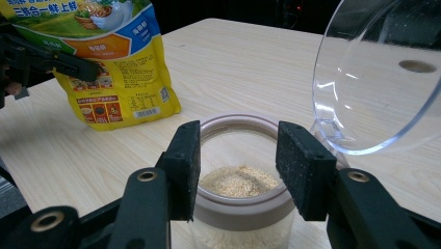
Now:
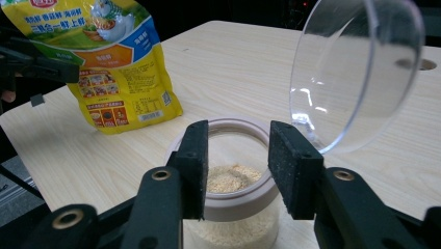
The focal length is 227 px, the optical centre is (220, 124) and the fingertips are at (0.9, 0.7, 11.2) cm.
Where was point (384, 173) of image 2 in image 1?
[395, 177]
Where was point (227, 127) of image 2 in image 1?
[236, 124]
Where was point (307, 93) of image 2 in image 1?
[332, 90]
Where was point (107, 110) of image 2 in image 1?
[100, 105]
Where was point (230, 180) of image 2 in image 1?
[240, 182]
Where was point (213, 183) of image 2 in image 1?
[222, 185]
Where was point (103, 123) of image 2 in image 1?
[94, 119]
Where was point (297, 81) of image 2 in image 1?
[321, 75]
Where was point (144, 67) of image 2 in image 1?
[141, 60]
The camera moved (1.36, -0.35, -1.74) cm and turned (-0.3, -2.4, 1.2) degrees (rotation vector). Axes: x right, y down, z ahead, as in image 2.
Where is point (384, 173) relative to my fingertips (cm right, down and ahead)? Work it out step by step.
Match in image 1: (395, 177)
Lens distortion: small
Corrected for the turn = (395, 177) rotated by (0.3, 2.4, -1.2) degrees = (412, 174)
Disparity in x = 412 - 384 = 28 px
Pixels from centre = 412 - 220 = 192 px
Depth = (focal length * move right - pixels from centre * move ahead) / disparity = (227 * 1.36 - 192 * (-1.74)) / 28 = (308.72 - (-334.08)) / 28 = 642.8 / 28 = 23.0 cm
Right of the camera: about 16.8 cm
Down from the camera: about 5.1 cm
From the fingertips = (right, down, depth) - fingertips = (16.8, 5.1, 23.0) - (0.9, 0.7, 11.2) = (15.9, 4.4, 11.8) cm
Would closing now pinch that exact spot? no
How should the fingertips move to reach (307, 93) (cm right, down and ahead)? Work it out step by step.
Match in image 1: (332, 90)
Lens distortion: small
Corrected for the turn = (332, 90) rotated by (0.3, 2.4, -1.2) degrees = (343, 86)
Disparity in x = 343 - 307 = 36 px
Pixels from centre = 343 - 220 = 123 px
Depth = (focal length * move right - pixels from centre * move ahead) / disparity = (227 * 1.36 - 123 * (-1.74)) / 36 = (308.72 - (-214.02)) / 36 = 522.74 / 36 = 14.5 cm
Right of the camera = (x - centre x) * depth / focal length = (307 - 220) * 14.5 / 227 = 5.6 cm
Down from the camera = (y - centre y) * depth / focal length = (93 - 124) * 14.5 / 227 = -2.0 cm
From the fingertips = (right, down, depth) - fingertips = (5.6, -2.0, 14.5) - (0.9, 0.7, 11.2) = (4.7, -2.7, 3.3) cm
Would closing now pinch that exact spot? no
